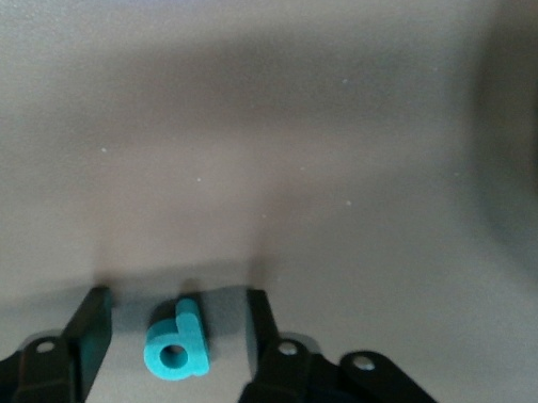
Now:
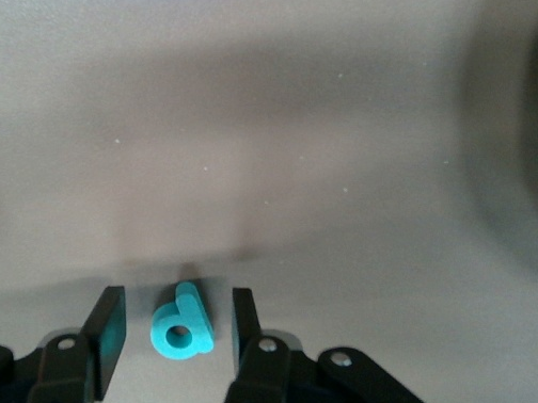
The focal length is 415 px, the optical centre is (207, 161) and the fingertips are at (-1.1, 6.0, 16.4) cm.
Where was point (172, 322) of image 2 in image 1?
[167, 340]
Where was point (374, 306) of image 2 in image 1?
[378, 325]
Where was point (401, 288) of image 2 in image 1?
[407, 306]
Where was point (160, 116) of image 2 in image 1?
[150, 123]
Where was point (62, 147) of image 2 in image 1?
[44, 156]
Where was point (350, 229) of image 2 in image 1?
[354, 245]
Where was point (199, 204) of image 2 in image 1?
[191, 217]
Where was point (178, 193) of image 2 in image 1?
[170, 206]
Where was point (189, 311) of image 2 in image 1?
[181, 332]
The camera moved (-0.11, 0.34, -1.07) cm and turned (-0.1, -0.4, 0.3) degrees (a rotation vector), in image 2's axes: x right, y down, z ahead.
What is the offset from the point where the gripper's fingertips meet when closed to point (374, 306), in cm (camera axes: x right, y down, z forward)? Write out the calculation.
In image 1: (378, 325)
Lens distortion: small
With the camera's turn undone = (378, 325) rotated by (0.1, 0.4, -0.3) degrees = (382, 324)
Parallax in y = 324 - 306 = 18 px
Pixels from centre = 324 - 161 = 163 px
Depth = (focal length × move down - pixels from centre × move ahead) / parallax = (415 × 0.34 - 163 × (-1.07)) / 18 = (141.1 - (-174.41)) / 18 = 315.51 / 18 = 17.5 cm
Right of the camera = (x - centre x) × depth / focal length = (374 - 207) × 17.5 / 415 = 7.0 cm
Down from the camera = (y - centre y) × depth / focal length = (306 - 161) × 17.5 / 415 = 6.1 cm
Offset = (right, down, depth) - fingertips = (7.0, 6.1, 17.5) - (-1.1, 6.0, 16.4) = (8.1, 0.1, 1.1) cm
Between the fingers? no
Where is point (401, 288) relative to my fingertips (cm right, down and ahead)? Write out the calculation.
In image 1: (407, 306)
Lens distortion: small
With the camera's turn undone = (407, 306) rotated by (0.1, 0.4, -0.3) degrees = (411, 305)
Parallax in y = 305 - 288 = 17 px
Pixels from centre = 305 - 161 = 144 px
Depth = (focal length × move down - pixels from centre × move ahead) / parallax = (415 × 0.34 - 144 × (-1.07)) / 17 = (141.1 - (-154.08)) / 17 = 295.18 / 17 = 17.4 cm
Right of the camera = (x - centre x) × depth / focal length = (401 - 207) × 17.4 / 415 = 8.1 cm
Down from the camera = (y - centre y) × depth / focal length = (288 - 161) × 17.4 / 415 = 5.3 cm
Offset = (right, down, depth) - fingertips = (8.1, 5.3, 17.4) - (-1.1, 6.0, 16.4) = (9.2, -0.7, 1.0) cm
Between the fingers? no
